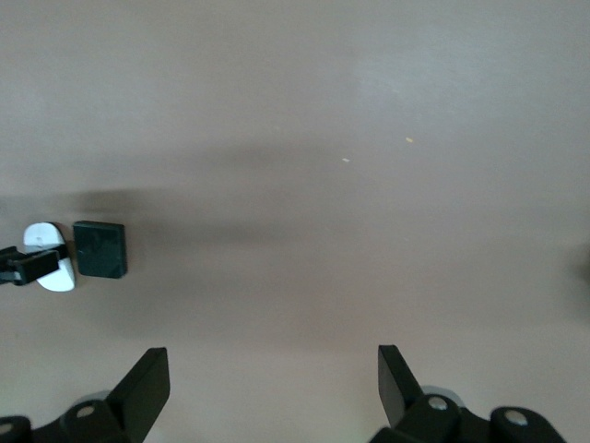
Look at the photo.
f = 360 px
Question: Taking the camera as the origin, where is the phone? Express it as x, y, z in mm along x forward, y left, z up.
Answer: (525, 293, -38)

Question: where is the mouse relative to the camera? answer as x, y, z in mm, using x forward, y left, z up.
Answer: (550, 367, -86)

